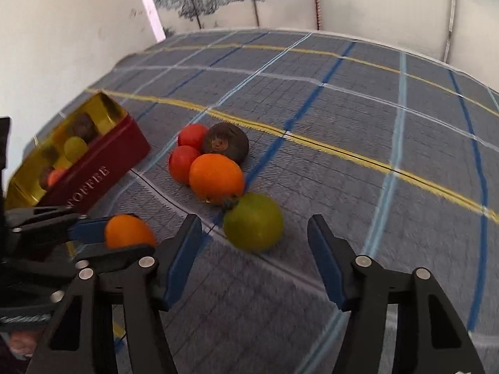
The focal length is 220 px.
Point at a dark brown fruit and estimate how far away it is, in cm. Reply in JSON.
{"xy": [224, 139], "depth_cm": 17.6}
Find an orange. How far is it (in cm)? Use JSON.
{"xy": [123, 229], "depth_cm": 11.6}
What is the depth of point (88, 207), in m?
0.178
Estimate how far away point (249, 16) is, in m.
1.042
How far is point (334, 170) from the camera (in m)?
0.167
